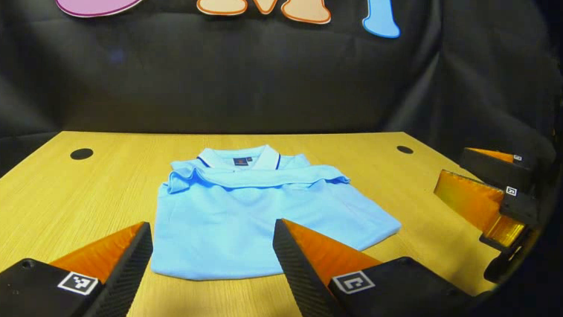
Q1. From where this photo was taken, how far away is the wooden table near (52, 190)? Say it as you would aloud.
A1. Ten inches.

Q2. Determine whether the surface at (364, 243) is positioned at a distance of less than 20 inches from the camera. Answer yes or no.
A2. Yes.

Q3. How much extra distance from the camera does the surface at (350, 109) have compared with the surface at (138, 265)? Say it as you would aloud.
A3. Twenty-three inches.

